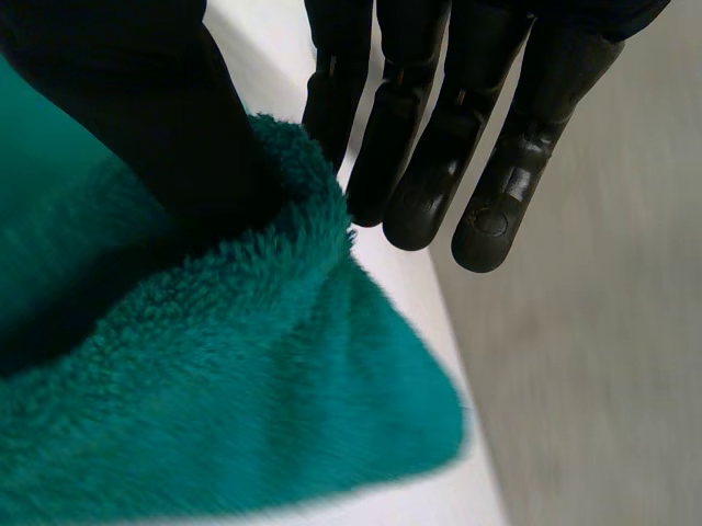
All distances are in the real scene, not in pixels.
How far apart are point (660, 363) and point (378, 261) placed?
0.366 metres

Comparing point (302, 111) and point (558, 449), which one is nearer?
point (302, 111)

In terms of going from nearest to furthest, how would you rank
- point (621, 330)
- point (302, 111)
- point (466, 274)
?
point (302, 111), point (621, 330), point (466, 274)

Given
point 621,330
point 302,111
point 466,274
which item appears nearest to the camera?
point 302,111

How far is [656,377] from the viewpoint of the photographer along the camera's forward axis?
1.688ft

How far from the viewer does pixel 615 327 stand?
21.65 inches

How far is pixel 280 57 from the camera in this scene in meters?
0.445

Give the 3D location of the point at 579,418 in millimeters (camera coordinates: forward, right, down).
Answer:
(543, 295, 201)

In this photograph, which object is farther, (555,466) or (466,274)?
(466,274)

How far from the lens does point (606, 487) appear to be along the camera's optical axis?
511mm

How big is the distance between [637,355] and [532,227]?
21.6 cm

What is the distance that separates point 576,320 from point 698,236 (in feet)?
0.576

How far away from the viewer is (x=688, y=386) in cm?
49.7

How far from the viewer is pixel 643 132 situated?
59.4cm

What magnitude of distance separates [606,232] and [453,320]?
24.2cm

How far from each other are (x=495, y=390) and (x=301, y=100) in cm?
46.0

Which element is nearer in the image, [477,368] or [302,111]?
[302,111]

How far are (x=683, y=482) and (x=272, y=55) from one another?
0.640 m

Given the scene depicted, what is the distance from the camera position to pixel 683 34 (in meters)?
0.601

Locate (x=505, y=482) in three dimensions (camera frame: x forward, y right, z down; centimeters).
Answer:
(56.6, 20.9, 29.5)

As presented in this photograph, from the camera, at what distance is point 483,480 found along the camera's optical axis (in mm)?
527

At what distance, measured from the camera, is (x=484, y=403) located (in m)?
0.606

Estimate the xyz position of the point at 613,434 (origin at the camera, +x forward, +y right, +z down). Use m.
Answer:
(0.521, 0.324, 0.213)
